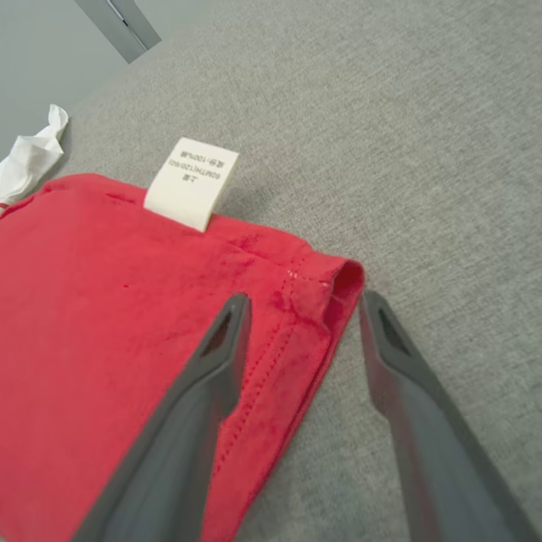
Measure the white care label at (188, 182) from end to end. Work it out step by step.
Real size ≈ 3.1 cm
Edges: (172, 218), (206, 144)
Apparent size = √((206 − 172)² + (218 − 144)²) = 81 px
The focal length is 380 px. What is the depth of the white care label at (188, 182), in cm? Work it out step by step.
Depth = focal length × real size ÷ apparent size = 380 × 3.1 ÷ 81 = 14.5 cm
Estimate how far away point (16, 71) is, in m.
0.611
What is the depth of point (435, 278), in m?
0.112
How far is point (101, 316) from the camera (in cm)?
14.5
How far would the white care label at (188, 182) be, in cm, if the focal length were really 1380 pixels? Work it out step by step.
Depth = focal length × real size ÷ apparent size = 1380 × 3.1 ÷ 81 = 52.8 cm
